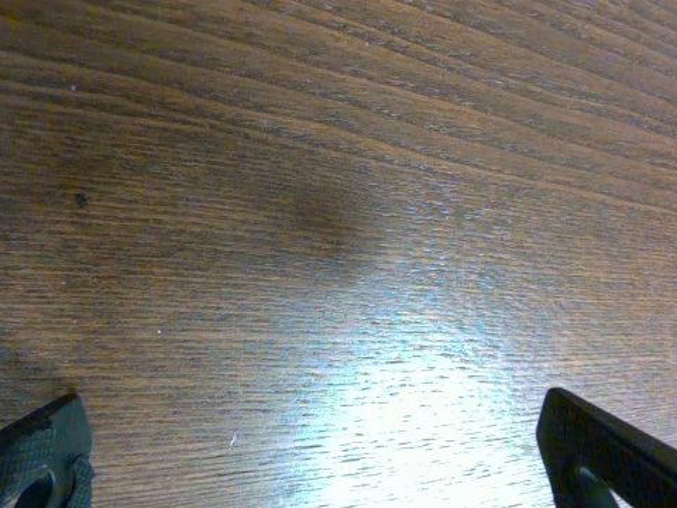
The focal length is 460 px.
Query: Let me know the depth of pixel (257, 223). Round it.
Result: I'd estimate 0.10 m.
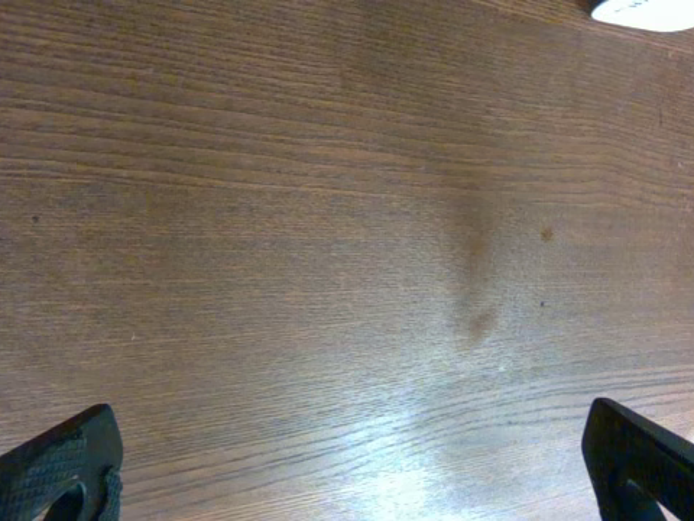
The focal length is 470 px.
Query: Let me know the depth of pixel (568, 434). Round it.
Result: I'd estimate 0.36 m.
